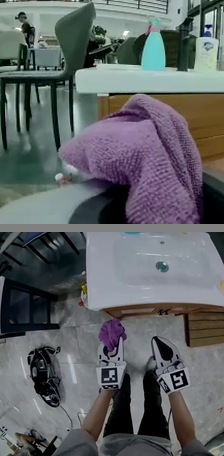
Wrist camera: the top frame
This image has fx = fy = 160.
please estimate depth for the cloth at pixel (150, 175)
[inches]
2.9 in
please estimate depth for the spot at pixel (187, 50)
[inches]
18.6 in
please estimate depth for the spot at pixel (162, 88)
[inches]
7.3 in
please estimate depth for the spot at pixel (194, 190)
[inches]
2.9 in
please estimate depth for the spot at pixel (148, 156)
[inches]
3.0 in
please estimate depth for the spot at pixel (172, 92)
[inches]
7.4 in
